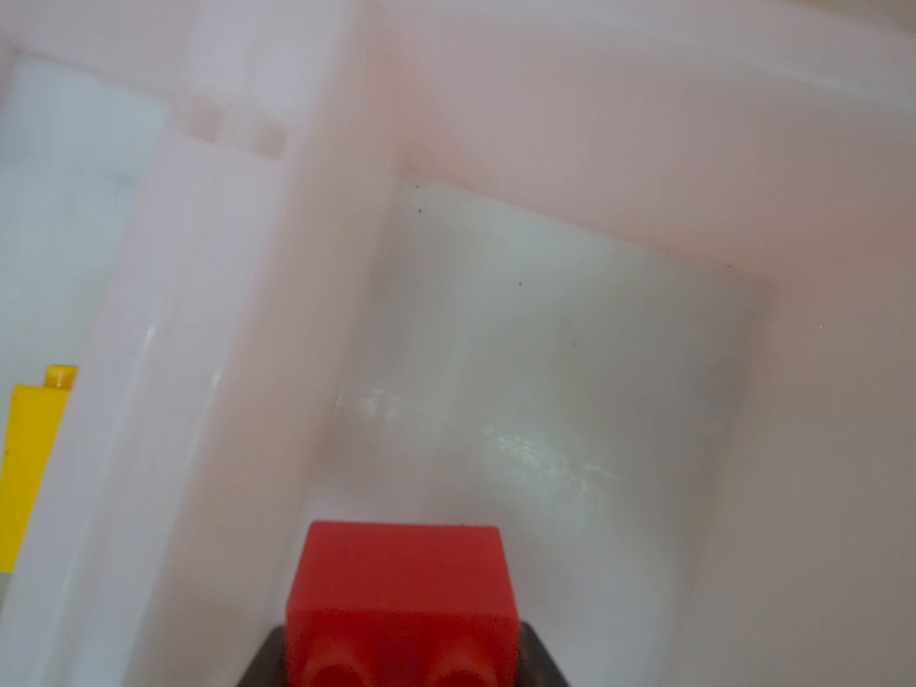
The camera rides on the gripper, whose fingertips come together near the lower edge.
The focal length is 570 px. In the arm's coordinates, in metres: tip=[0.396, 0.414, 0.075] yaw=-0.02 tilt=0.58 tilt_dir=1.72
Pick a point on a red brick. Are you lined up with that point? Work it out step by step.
Red brick: at (398, 577)
Going straight down, the gripper lands at: (387, 658)
Gap right in the picture ≈ 0.003 m
Gap up in the picture ≈ 0.016 m
Picture right, in the arm's axes = (cos(yaw), sin(yaw)) = (cos(-0.02), sin(-0.02)) = (1.000, -0.020)
Picture up, in the arm's axes = (-sin(yaw), cos(yaw)) = (0.020, 1.000)
Move = gap right · picture right + gap up · picture up = 0.003 · (1.000, -0.020) + 0.016 · (0.020, 1.000) = (0.003, 0.016) m
Goal = tip + move = (0.396, 0.414) + (0.003, 0.016) = (0.399, 0.430) m
Length of the move = √(0.003² + 0.016²) = 0.016 m
Lined up (within 0.02 m)? 0.016 < 0.02, so yes
